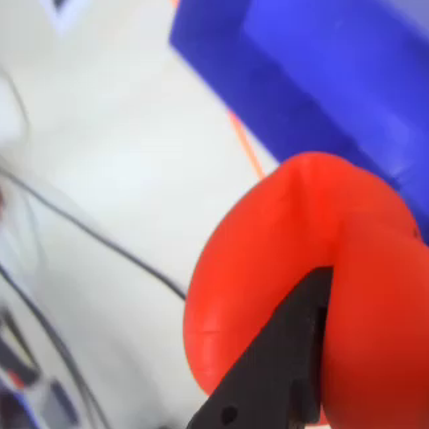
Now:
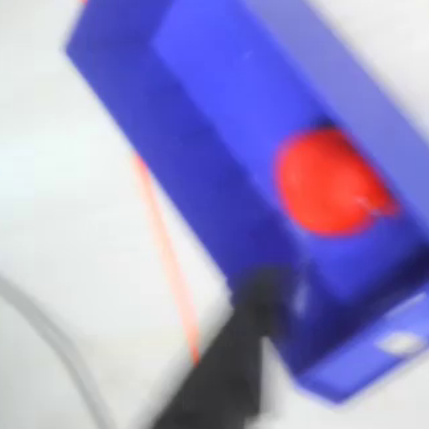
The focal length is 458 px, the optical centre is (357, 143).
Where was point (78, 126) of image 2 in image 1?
[189, 120]
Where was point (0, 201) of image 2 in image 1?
[132, 197]
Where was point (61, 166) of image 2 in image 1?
[179, 158]
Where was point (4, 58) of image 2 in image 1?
[116, 68]
